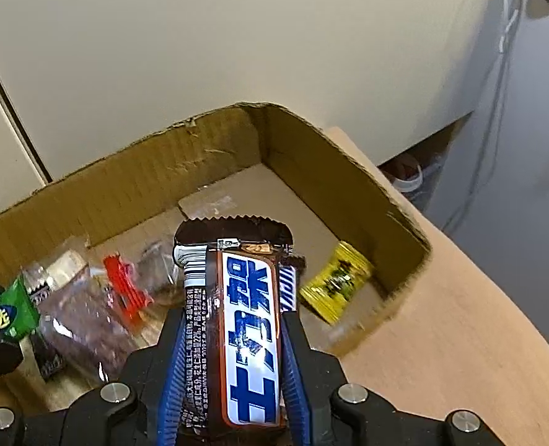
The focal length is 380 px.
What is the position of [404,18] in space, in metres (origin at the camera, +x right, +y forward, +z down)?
(0.139, 0.337, -0.207)

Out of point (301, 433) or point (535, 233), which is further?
point (535, 233)

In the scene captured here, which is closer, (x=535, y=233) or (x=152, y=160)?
(x=152, y=160)

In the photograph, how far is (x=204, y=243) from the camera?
122 mm

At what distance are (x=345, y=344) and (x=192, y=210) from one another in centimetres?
15.1

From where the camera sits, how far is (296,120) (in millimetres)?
246

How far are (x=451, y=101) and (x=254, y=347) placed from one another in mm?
542

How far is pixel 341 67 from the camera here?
13.15 inches

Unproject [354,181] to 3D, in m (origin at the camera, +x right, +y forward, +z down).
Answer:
(0.048, 0.224, -0.025)

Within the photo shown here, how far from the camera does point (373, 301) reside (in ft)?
0.749

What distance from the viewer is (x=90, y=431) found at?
2.36 inches

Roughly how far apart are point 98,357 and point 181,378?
0.210ft

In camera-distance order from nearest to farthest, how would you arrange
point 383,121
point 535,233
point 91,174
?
point 91,174 → point 383,121 → point 535,233

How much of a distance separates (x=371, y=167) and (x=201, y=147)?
0.477 ft

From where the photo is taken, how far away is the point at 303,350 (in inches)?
3.84

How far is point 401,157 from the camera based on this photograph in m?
0.653

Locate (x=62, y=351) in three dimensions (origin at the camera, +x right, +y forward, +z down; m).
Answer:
(-0.086, 0.133, 0.054)

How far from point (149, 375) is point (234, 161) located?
0.726 ft

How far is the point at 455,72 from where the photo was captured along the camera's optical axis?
0.467 metres

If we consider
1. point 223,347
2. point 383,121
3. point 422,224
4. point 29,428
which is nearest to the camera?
point 29,428

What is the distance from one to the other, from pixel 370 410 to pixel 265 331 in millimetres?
41

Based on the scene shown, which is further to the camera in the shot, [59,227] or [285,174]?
[285,174]

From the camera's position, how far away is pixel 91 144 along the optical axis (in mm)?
232
